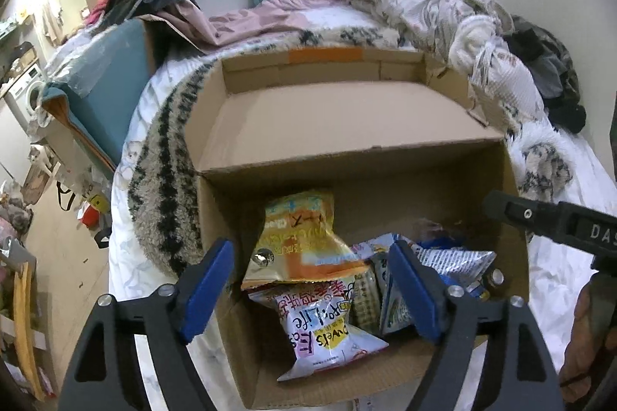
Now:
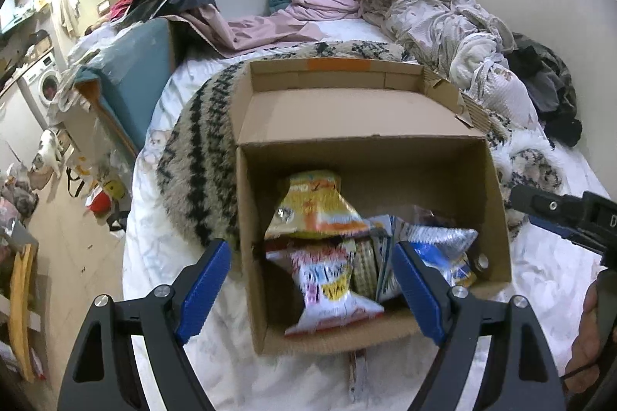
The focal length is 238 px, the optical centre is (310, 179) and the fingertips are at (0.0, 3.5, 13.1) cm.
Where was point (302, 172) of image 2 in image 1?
[282, 198]
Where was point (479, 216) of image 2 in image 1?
[495, 226]
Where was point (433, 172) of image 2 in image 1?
[441, 177]
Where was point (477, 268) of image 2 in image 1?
[490, 283]
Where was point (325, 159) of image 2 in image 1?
[312, 176]
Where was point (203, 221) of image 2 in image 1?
[177, 254]
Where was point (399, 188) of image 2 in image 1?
[403, 199]
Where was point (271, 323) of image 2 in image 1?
[263, 366]
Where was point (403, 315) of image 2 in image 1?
[411, 350]
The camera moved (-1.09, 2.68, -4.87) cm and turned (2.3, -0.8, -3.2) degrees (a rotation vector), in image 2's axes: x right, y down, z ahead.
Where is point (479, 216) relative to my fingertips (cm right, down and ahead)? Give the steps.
Match in image 1: (495, 226)
Lens distortion: too large to triangulate
Estimated depth ≈ 24.7 cm
Right of the camera ≈ 21.7 cm
Down from the camera ≈ 4.7 cm
From the fingertips = (right, down, depth) − fingertips = (21.7, 4.7, 24.7) − (0.0, 3.5, 13.1) = (21.7, 1.2, 11.6) cm
Between the fingers? no
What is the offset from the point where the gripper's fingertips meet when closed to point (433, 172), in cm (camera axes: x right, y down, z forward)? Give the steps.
Match in image 1: (441, 177)
Lens distortion: noticeable, but triangulation still works here
Without the rotation = (441, 177) rotated by (-2.3, 0.8, 3.2) degrees = (445, 194)
Parallax in y = 194 − 172 = 22 px
Pixels from centre = 194 − 179 = 15 px
Depth = (focal length × move down − pixels from centre × move ahead) / parallax = (238 × 2.68 − 15 × (-4.87)) / 22 = (637.84 − (-73.05)) / 22 = 710.89 / 22 = 32.3 cm
Right of the camera ≈ 18.4 cm
Down from the camera ≈ -1.0 cm
From the fingertips = (right, down, depth) − fingertips = (18.4, -1.0, 32.3) − (0.0, 3.5, 13.1) = (18.4, -4.5, 19.2) cm
Between the fingers? no
